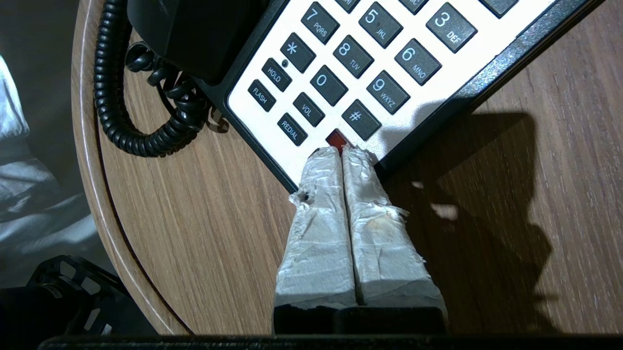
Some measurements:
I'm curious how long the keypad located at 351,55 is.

15 millimetres

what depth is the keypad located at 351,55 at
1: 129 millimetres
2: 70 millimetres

1

